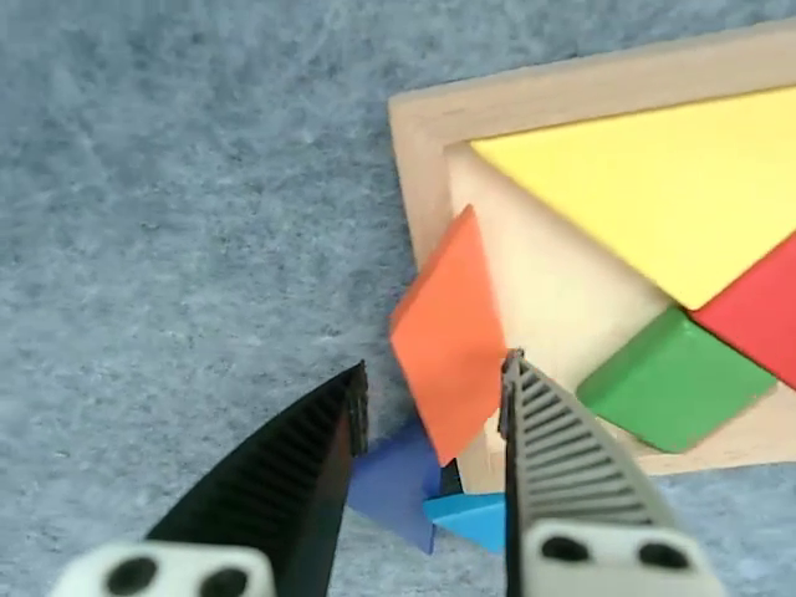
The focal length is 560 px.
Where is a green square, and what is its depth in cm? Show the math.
Pixel: (675, 382)
Endpoints: (625, 429), (724, 344)
Span in the image = √((724 - 625)² + (429 - 344)²) = 130 px
Physical span ≈ 3.4 cm
Distance from the camera = focal length · physical span / span in the image = 560 · 3.4 / 130 = 14.6 cm
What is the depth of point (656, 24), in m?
0.107
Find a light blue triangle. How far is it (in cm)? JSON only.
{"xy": [474, 516], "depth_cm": 17.6}
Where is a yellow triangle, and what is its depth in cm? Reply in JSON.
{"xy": [684, 189], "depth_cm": 11.5}
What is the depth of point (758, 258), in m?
0.123
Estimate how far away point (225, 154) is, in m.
0.122
